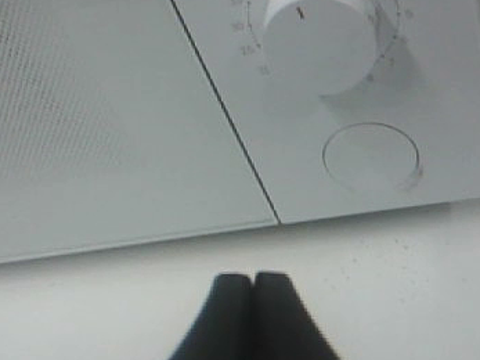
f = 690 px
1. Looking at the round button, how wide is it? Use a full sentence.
The round button has a width of 0.035 meters.
